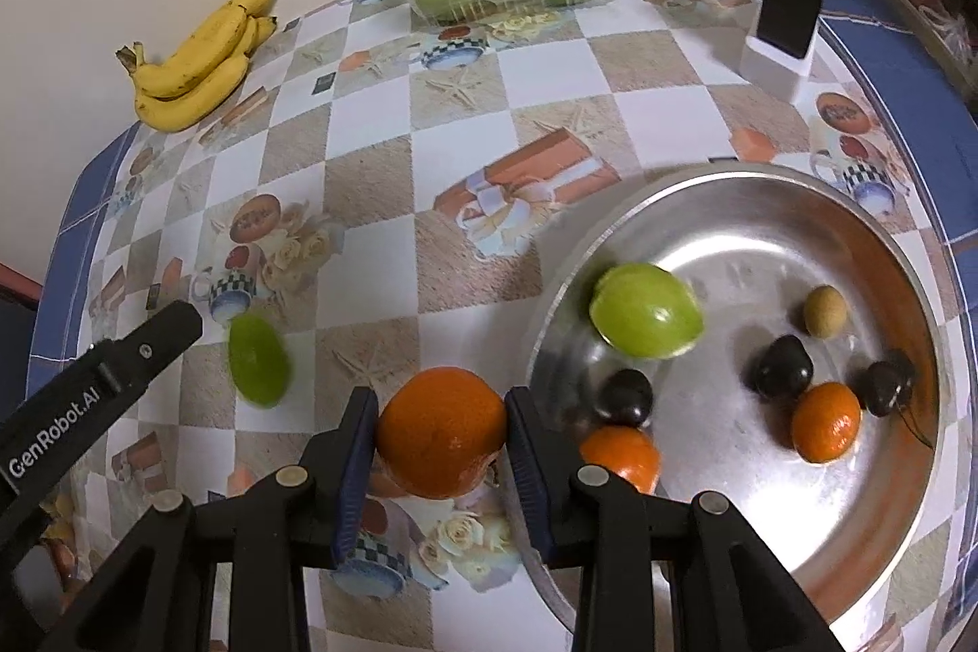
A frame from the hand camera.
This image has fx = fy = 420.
<question>If you rotated the image a half turn, which side of the green fruit at <642, 311> would the orange at <439, 433> be on, right or left?</question>
<answer>right</answer>
<question>Spin the picture half a turn in its own plane. Which side of the green fruit at <642, 311> is the orange at <439, 433> on then, left or right?</question>
<answer>right</answer>
<question>Turning the picture 90 degrees clockwise into portrait, which half would hold the metal bowl at <751, 238>, the bottom or top?</question>
<answer>bottom</answer>
